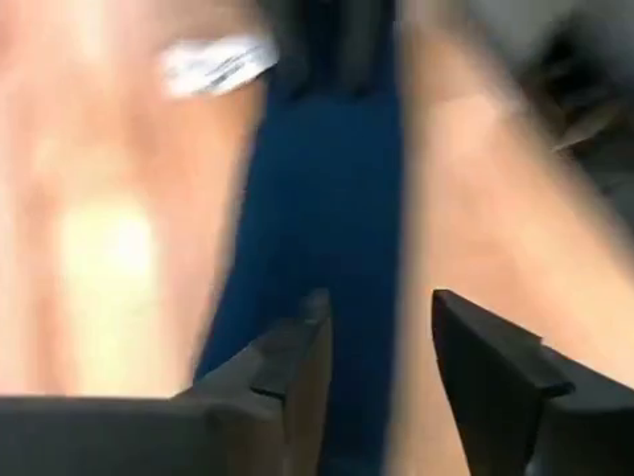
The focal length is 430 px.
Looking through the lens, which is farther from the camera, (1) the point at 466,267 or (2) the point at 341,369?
(1) the point at 466,267

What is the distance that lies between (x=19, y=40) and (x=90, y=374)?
205 millimetres

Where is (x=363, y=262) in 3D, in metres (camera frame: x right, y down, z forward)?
(0.021, 0.011, 0.184)

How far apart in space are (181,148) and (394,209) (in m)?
0.108

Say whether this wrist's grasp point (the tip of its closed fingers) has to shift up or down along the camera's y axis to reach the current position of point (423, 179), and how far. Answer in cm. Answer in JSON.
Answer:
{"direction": "up", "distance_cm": 4.9}

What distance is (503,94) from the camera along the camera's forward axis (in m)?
0.238

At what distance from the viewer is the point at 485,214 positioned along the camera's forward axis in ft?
0.649

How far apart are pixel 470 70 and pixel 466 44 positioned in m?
0.025

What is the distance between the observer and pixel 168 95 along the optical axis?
0.233 m

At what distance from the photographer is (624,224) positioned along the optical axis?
190 mm

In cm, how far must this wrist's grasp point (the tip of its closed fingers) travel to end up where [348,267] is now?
7.5

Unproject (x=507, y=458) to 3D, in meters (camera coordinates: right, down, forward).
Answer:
(0.031, 0.036, 0.067)

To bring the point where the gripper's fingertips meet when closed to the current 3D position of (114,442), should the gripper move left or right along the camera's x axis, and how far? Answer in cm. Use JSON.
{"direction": "left", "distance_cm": 3.4}

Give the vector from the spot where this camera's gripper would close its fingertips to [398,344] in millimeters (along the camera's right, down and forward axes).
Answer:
(15, 22, 59)

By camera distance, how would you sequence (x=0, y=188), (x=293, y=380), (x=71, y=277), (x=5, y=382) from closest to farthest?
(x=293, y=380), (x=5, y=382), (x=71, y=277), (x=0, y=188)

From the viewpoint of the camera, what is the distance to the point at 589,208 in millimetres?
199

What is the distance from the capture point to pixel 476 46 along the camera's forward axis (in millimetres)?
258

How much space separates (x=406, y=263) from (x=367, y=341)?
3.9cm

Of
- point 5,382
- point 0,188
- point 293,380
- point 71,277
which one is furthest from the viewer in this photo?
point 0,188

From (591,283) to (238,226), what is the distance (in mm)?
159

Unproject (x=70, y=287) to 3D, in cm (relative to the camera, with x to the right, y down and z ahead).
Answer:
(-9.9, 2.0, 17.8)

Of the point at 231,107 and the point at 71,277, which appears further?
the point at 231,107

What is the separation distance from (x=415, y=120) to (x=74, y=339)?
0.186 metres

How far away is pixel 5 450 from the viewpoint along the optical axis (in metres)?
0.038

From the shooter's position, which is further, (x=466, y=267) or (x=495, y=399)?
(x=466, y=267)

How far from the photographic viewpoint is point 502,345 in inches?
2.82

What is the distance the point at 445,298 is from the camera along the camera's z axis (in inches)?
3.86
